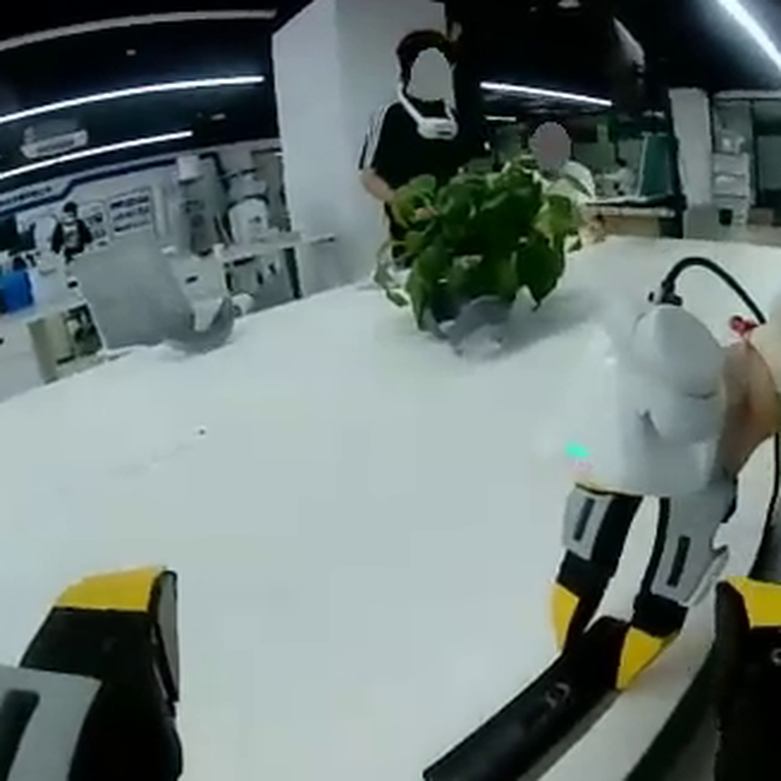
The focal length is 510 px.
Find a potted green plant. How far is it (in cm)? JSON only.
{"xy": [490, 235], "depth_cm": 81.1}
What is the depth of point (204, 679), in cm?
23.9
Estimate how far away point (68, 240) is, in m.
4.14
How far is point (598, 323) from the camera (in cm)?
83.4
